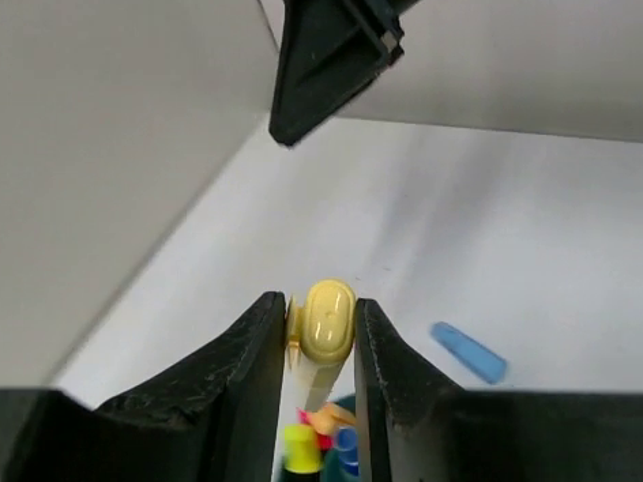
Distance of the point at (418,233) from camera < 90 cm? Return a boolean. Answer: True
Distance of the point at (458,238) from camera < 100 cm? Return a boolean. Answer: True
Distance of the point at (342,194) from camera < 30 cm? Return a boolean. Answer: False
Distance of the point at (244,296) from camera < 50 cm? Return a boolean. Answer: False
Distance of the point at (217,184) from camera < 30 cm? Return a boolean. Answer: False
